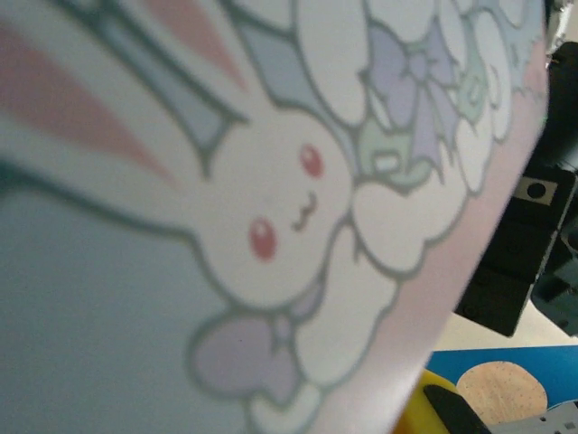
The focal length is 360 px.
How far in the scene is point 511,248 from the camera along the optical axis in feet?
0.483

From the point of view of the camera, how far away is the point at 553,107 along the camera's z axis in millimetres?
188

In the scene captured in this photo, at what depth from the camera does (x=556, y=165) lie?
18.6 cm

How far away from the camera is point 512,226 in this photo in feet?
0.492

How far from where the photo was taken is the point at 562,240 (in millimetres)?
205
